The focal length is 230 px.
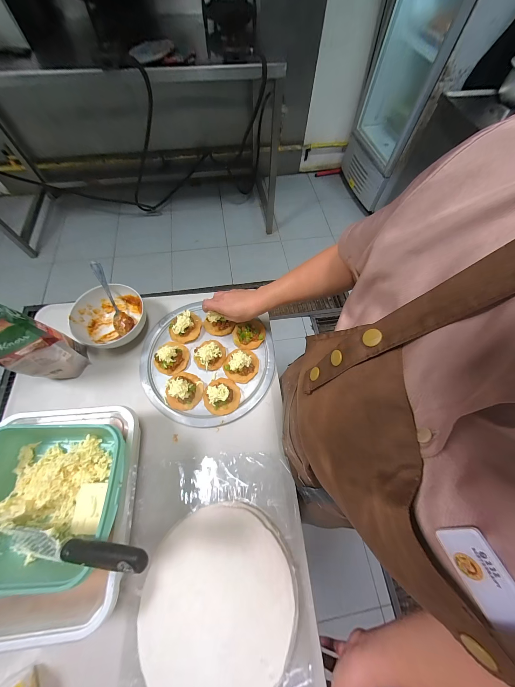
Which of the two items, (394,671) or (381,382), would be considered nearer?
(381,382)

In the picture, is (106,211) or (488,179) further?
(106,211)

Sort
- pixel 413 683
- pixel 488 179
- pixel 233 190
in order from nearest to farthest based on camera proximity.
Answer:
pixel 488 179 → pixel 413 683 → pixel 233 190

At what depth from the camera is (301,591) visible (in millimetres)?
398

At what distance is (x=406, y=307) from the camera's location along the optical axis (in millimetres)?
178

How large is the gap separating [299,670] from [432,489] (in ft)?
1.449

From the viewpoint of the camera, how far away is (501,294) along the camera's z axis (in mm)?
133

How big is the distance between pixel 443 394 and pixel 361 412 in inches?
2.34

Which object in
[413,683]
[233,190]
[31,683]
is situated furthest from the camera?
[233,190]

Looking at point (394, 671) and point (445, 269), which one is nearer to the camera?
point (445, 269)

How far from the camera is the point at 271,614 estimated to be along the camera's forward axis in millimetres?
366

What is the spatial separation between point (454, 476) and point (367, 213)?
2355 mm

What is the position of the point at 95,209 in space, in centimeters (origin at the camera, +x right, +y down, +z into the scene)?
(-144.0, -119.1, 207.0)

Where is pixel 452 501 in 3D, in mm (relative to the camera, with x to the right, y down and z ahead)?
(128, 103, 153)

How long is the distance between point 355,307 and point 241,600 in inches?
19.00

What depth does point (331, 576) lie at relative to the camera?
1.110m

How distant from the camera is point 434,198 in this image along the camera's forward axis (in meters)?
0.170

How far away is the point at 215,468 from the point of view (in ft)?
1.548

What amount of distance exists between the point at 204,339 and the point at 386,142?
2.379 meters

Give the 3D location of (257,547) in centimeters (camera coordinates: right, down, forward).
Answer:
(0.0, 35.0, 40.0)

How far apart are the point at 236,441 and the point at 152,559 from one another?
0.237 meters

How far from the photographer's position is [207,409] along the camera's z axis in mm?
511

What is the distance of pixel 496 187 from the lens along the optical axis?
142mm
